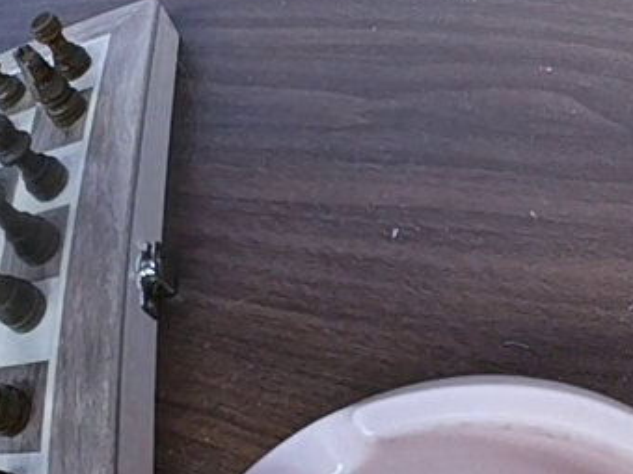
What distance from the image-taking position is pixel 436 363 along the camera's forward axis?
18.1cm

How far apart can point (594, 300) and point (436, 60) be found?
0.377 ft

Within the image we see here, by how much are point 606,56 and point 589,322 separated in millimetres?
112

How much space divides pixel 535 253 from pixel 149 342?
0.128 m

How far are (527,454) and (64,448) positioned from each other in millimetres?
129

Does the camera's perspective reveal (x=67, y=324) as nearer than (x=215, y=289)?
Yes

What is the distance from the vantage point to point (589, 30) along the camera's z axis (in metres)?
0.230

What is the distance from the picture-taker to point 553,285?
0.600 feet

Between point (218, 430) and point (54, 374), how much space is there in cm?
5.5

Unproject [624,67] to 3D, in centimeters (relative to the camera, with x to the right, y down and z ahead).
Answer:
(11.8, -6.6, 21.7)

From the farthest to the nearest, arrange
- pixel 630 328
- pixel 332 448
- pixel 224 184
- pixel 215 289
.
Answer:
pixel 224 184, pixel 215 289, pixel 630 328, pixel 332 448

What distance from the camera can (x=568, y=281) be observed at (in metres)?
0.182

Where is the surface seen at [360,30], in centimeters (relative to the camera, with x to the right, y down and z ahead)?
(1.9, -8.9, 26.1)

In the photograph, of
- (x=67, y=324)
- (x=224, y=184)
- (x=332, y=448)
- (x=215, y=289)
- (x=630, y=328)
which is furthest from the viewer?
(x=224, y=184)

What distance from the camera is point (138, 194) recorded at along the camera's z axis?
0.217 metres

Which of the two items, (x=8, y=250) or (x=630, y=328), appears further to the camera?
(x=8, y=250)

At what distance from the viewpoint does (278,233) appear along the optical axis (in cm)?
21.8

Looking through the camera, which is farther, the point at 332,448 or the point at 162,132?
the point at 162,132

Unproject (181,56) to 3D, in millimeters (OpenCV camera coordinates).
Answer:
(-63, -85, 284)

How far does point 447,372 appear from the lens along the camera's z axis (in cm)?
17.8

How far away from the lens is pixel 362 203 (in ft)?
0.708

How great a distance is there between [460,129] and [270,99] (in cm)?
7.8

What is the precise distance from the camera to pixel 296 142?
0.777ft
